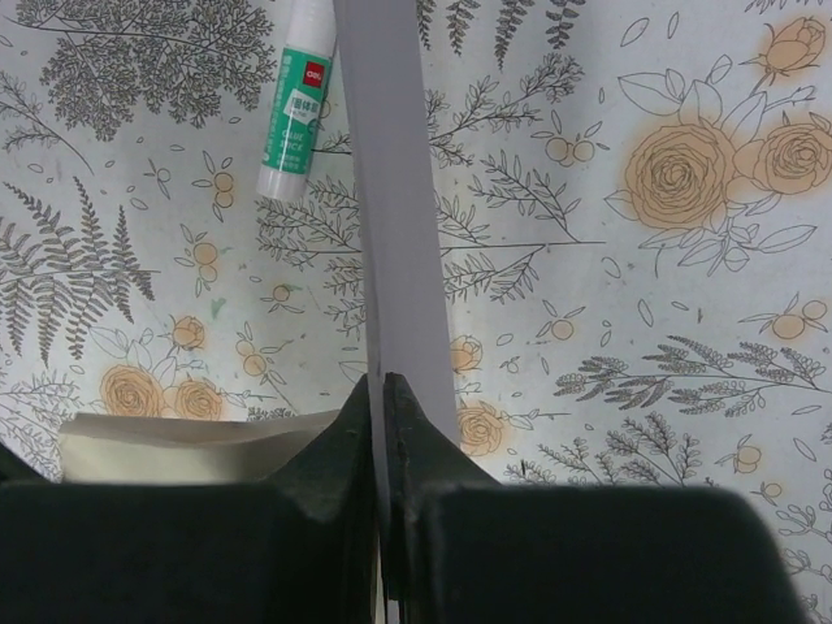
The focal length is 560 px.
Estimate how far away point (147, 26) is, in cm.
25.1
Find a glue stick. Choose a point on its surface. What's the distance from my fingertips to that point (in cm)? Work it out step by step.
Where the fingertips would meet: pixel (383, 387), depth ≈ 14.9 cm
Glue stick: pixel (310, 39), depth ≈ 23.4 cm
Ahead = object depth - fingertip depth = 23.4 - 14.9 = 8.5 cm
Right of the fingertips ≈ -3.1 cm
Down from the fingertips ≈ -13.5 cm
Total distance = √(ahead² + right² + down²) = √(8.5² + (-3.1)² + (-13.5)²) = 16.3 cm
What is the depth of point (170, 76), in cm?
25.5
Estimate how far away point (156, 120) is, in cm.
26.2
